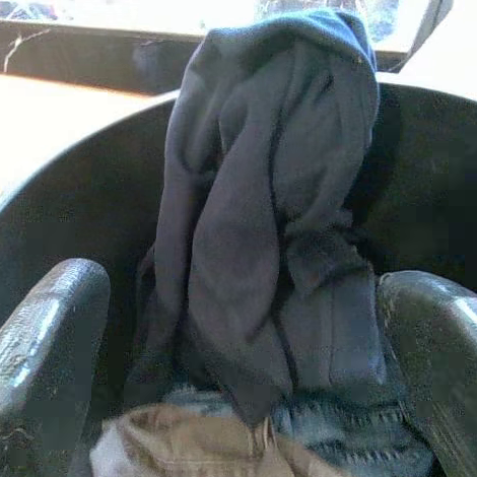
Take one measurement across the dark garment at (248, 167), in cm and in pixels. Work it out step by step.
Actual span ≈ 19.6 cm
Edges: (245, 27), (254, 423)
Apparent span = √((254 - 245)² + (423 - 27)²) = 396 px
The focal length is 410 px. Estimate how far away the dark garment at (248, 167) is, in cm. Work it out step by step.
Distance from the camera = focal length · actual span / apparent span = 410 · 19.6 / 396 = 20.3 cm
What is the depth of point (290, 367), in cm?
20.6
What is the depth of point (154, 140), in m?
0.247
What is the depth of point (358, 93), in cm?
16.6
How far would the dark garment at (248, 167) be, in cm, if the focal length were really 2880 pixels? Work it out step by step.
Distance from the camera = focal length · actual span / apparent span = 2880 · 19.6 / 396 = 142.5 cm
